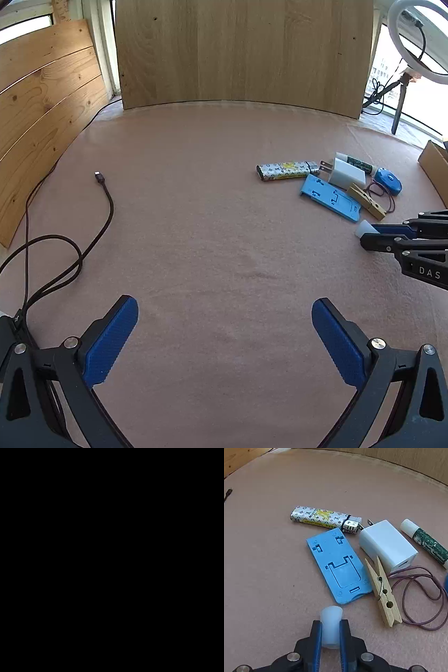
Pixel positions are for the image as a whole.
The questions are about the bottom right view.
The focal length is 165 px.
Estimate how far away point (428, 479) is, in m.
0.231
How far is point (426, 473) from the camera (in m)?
0.235
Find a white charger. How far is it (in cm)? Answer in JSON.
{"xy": [387, 545], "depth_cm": 13.3}
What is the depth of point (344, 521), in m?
0.166
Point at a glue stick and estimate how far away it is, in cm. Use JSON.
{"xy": [428, 544], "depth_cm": 14.4}
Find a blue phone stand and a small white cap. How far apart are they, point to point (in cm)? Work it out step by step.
Blue phone stand: at (340, 569), depth ≈ 14.6 cm
Small white cap: at (330, 624), depth ≈ 11.5 cm
Difference across the image ≈ 4.3 cm
Depth difference = 14.6 − 11.5 = 3.1 cm
Distance = √(difference across the image² + depth difference²) = √(4.3² + 3.1²) = 5.3 cm
